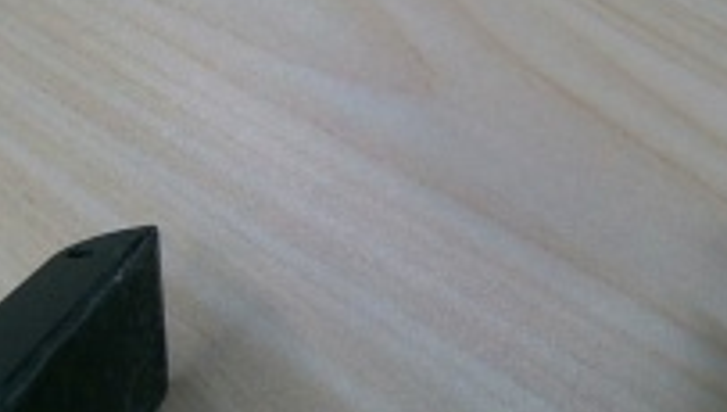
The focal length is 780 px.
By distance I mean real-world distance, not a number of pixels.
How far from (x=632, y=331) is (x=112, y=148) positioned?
0.084m

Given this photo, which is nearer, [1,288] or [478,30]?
[1,288]

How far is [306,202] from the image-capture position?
11.9cm

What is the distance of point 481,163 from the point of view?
0.399 feet

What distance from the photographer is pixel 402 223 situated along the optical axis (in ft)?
0.384

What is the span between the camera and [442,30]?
0.443 ft

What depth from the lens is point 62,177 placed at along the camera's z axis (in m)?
0.122

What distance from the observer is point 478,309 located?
11.0 cm

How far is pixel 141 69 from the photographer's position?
132 millimetres

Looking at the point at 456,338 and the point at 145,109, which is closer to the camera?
the point at 456,338

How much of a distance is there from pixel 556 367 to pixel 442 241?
2.4 cm

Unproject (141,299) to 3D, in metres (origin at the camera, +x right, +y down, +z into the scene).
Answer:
(-0.023, 0.010, 0.083)

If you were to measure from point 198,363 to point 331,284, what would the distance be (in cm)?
2.1

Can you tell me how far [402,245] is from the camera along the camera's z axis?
0.115 metres

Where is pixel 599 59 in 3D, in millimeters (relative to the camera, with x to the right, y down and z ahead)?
(40, -25, 131)

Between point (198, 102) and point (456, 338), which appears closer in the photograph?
point (456, 338)

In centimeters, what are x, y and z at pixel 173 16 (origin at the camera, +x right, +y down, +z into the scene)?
(-3.3, -3.3, 13.8)

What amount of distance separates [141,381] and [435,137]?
0.061m

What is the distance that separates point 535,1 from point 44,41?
86mm

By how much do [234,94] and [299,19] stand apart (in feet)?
0.062

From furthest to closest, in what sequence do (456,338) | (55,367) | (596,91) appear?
(596,91) > (456,338) > (55,367)

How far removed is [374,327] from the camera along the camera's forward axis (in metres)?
0.109

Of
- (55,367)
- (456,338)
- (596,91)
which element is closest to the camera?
(55,367)
